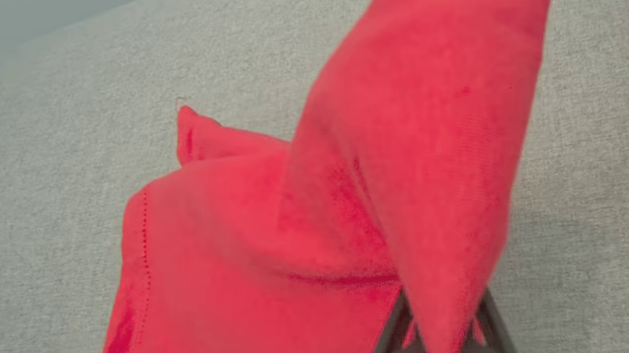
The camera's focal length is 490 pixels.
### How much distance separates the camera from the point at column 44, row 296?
about 0.293 m

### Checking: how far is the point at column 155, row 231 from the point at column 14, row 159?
about 0.210 m

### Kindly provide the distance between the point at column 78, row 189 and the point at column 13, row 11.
about 0.648 m

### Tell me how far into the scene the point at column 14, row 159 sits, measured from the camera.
about 0.385 m

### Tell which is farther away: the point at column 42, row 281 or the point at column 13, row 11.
the point at column 13, row 11

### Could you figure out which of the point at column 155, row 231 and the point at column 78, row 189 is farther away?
the point at column 78, row 189

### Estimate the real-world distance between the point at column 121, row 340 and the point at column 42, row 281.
about 0.105 m

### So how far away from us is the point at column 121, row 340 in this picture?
about 0.220 m

